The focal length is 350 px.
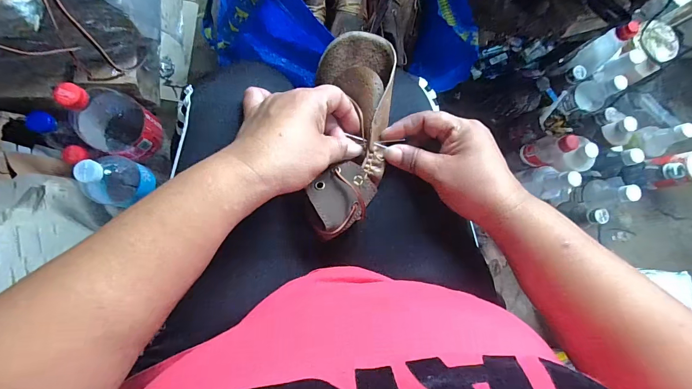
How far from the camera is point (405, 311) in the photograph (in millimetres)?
241

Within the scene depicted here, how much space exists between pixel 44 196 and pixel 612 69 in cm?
103.7

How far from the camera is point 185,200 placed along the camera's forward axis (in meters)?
0.214

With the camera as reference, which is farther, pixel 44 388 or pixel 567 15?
pixel 567 15

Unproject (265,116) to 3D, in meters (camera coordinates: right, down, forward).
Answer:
(-0.060, -0.058, 0.259)

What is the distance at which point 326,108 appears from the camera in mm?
278

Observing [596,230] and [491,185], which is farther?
[596,230]

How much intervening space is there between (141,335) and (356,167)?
20.0 cm

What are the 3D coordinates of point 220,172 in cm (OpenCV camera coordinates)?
(-8.3, -1.5, 22.9)

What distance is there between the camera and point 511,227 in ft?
0.889

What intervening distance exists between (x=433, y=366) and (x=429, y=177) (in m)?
0.162

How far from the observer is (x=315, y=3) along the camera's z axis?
23.56 inches

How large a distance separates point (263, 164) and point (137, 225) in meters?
0.083

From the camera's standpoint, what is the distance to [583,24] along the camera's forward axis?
0.553 m

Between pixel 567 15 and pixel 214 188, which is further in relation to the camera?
pixel 567 15

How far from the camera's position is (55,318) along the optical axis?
0.173 metres

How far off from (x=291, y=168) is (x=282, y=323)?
10.6 cm

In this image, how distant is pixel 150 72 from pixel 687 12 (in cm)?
120.6

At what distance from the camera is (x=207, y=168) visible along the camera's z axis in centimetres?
23.2

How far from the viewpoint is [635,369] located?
23.2cm

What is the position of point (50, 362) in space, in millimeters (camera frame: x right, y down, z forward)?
(-145, 82, 170)

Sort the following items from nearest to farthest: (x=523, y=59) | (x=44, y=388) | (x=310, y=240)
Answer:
1. (x=44, y=388)
2. (x=310, y=240)
3. (x=523, y=59)

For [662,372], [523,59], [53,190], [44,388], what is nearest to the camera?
[44,388]
